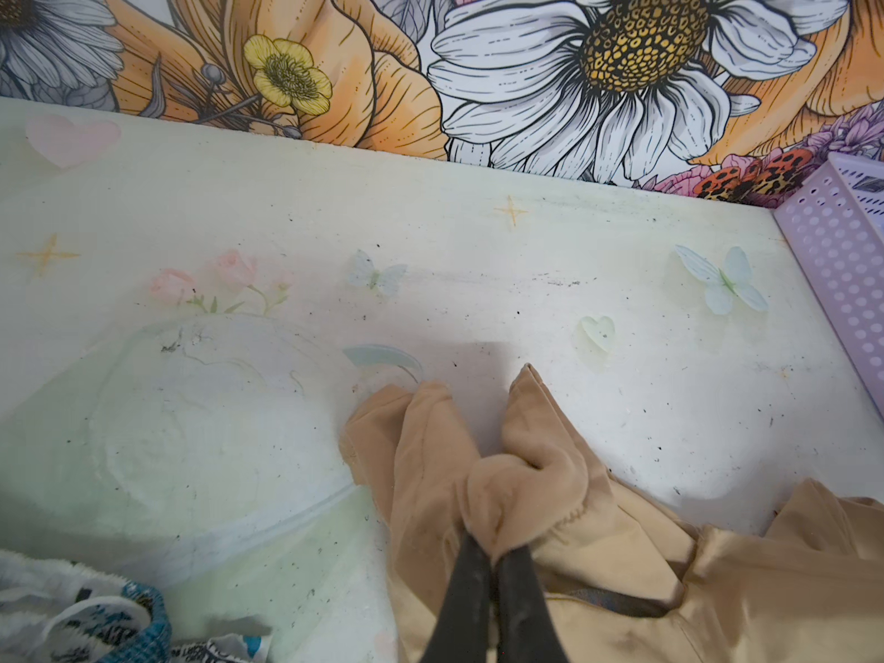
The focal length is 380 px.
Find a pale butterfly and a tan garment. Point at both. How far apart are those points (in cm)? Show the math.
Pale butterfly: pixel (364, 275), depth: about 29.1 cm
Tan garment: pixel (807, 596), depth: about 22.5 cm
Gap in the image plane: about 34.3 cm
Depth gap = 29.1 - 22.5 = 6.6 cm
Total distance = sqrt(gap in the image plane^2 + depth gap^2) = sqrt(34.3^2 + 6.6^2) = 34.9 cm
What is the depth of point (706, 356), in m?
0.36
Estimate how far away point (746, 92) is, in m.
0.37
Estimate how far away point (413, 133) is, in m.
0.36
